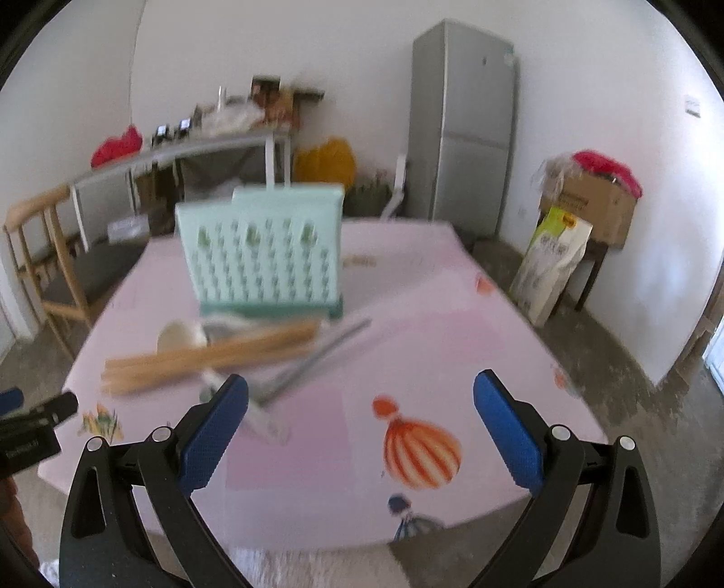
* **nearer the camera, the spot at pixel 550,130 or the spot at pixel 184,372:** spot at pixel 184,372
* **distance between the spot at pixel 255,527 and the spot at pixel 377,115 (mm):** 2338
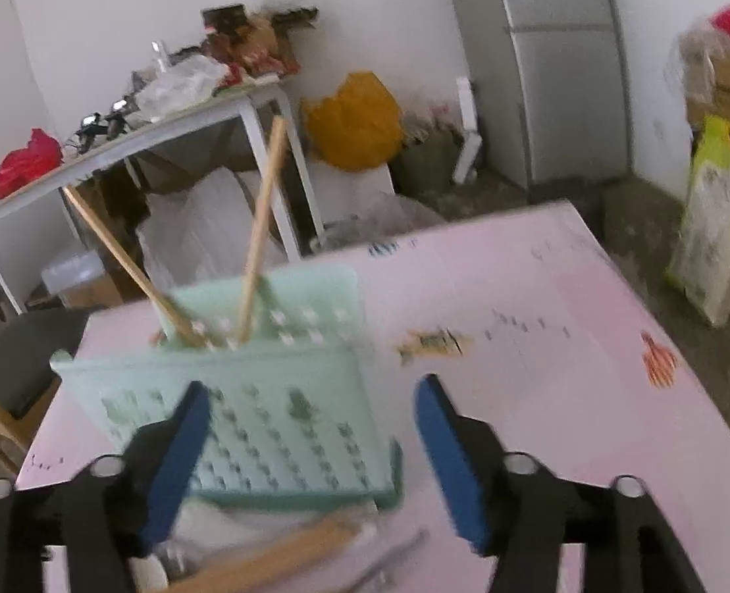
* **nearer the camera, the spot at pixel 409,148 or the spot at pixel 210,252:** spot at pixel 210,252
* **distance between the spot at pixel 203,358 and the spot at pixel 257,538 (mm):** 134
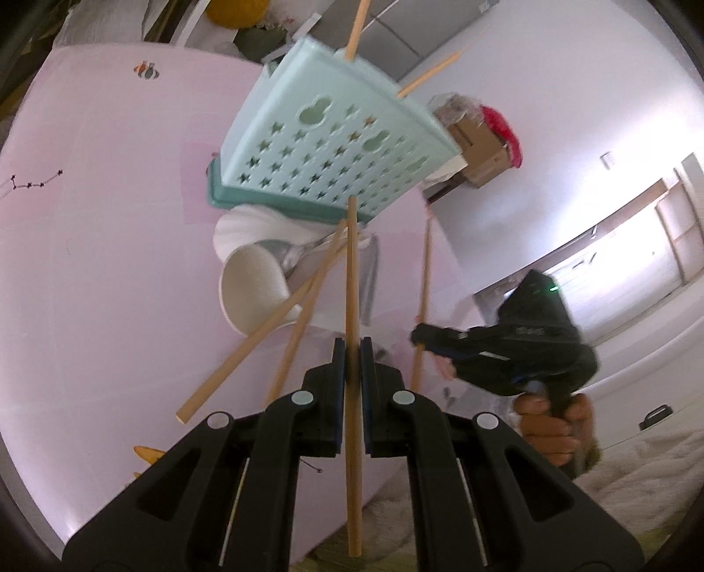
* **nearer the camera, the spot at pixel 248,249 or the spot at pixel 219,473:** spot at pixel 219,473
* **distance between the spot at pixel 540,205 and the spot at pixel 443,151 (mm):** 1482
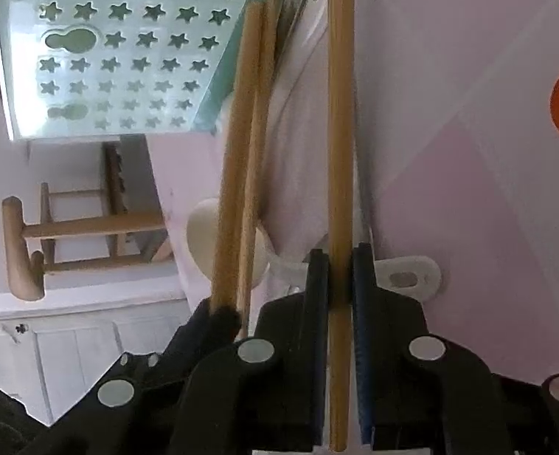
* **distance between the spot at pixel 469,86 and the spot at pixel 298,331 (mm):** 84
